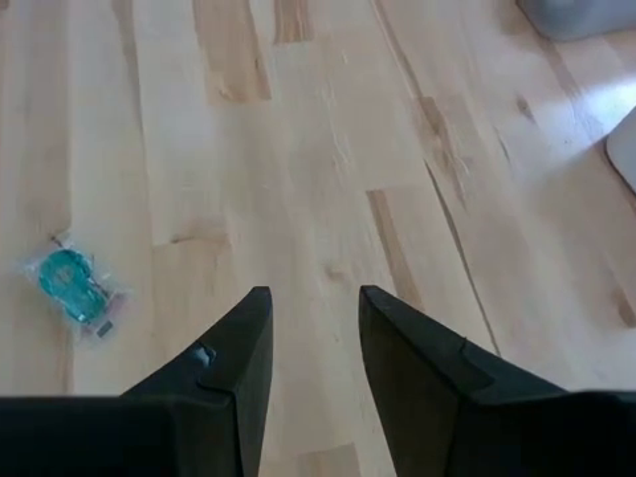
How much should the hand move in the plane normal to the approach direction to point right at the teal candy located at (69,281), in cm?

Left by 12.5 cm, down by 4.6 cm.

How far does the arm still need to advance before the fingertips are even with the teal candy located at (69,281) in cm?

Around 10.8 cm.

